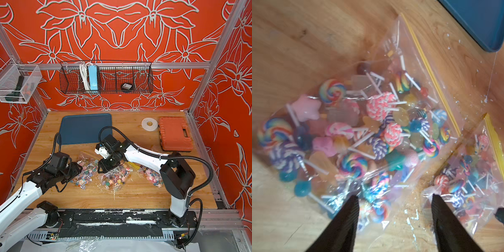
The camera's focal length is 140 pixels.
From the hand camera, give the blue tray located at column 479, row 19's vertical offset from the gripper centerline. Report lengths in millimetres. 126 millimetres up
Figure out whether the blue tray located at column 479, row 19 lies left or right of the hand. right
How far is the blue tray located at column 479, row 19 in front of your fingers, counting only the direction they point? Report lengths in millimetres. 230 millimetres
